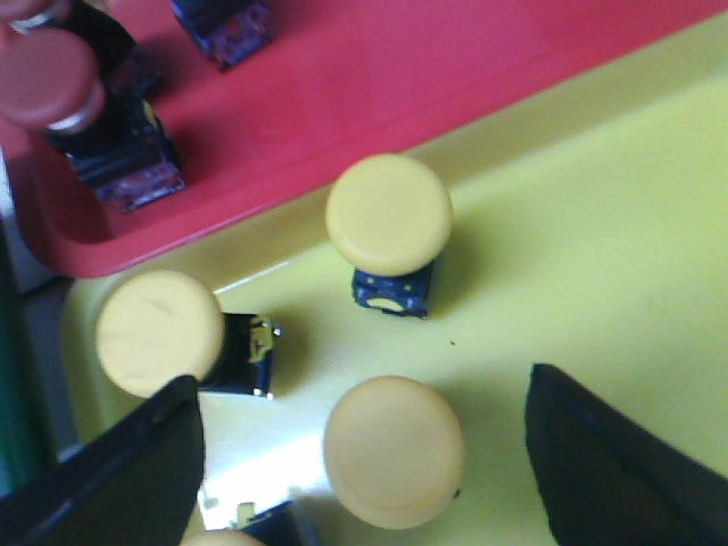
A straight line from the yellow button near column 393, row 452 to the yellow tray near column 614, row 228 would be 14.6cm long.
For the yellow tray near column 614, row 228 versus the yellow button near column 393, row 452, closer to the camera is the yellow button.
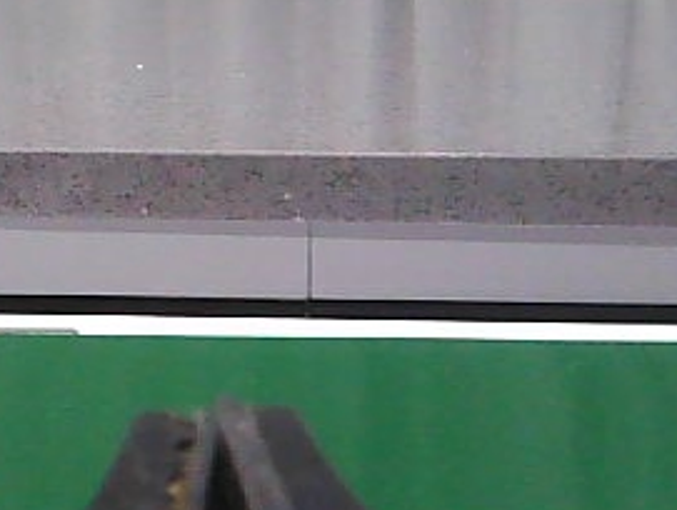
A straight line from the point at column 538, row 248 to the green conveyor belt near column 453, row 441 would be 27.5cm long.
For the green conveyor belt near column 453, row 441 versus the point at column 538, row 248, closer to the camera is the green conveyor belt near column 453, row 441.
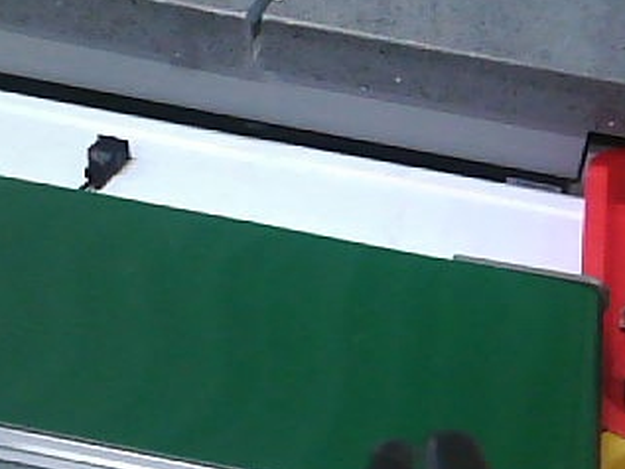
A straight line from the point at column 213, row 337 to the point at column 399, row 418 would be 9.1cm long.
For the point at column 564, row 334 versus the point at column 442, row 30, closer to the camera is the point at column 564, row 334.
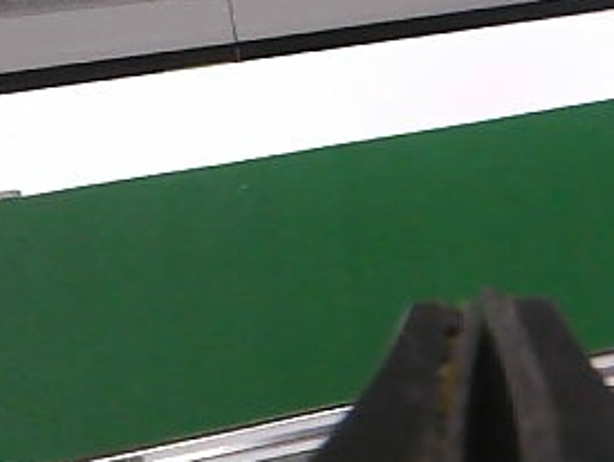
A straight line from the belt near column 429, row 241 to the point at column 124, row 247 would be 13.1cm long.
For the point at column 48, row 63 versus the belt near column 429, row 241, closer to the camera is the belt near column 429, row 241.
